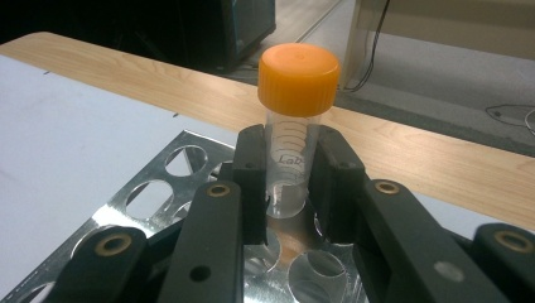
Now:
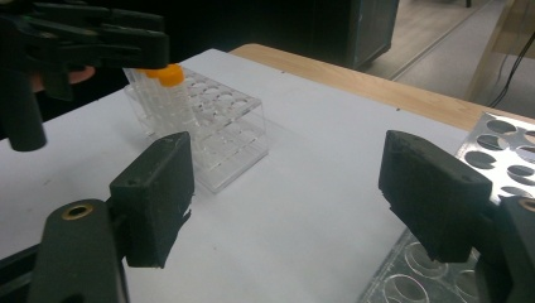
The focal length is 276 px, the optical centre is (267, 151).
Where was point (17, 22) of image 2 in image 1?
out of view
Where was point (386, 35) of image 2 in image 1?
[270, 17]
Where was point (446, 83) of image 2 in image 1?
hidden
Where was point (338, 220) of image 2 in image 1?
out of view
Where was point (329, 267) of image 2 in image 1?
out of view
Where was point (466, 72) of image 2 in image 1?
[345, 49]
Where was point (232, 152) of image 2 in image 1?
out of view
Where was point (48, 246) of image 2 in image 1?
on the gripper
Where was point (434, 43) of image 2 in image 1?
[317, 22]
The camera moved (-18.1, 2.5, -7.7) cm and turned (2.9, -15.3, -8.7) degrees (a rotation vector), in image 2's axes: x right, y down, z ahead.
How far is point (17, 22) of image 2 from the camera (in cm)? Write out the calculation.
Match in image 1: out of view, so can't triangulate
Depth ≈ 15.5 cm
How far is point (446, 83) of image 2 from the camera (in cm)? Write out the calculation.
Match in image 1: hidden, so can't triangulate
Depth ≈ 167.0 cm
